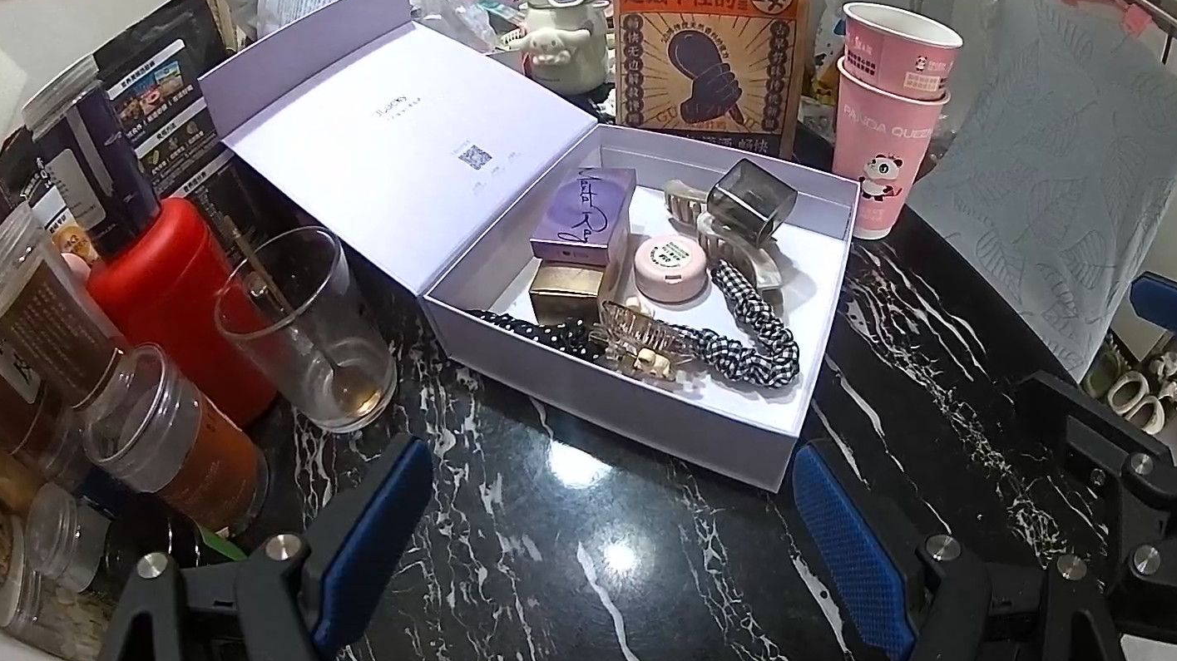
(1) Is the 2 centimeters opening of the gripper wide enough for the round pink compact? True or false?
Solution: False.
(2) Is the lavender gift box at (585, 224) under 3 centimeters wide? True or false?
Solution: False.
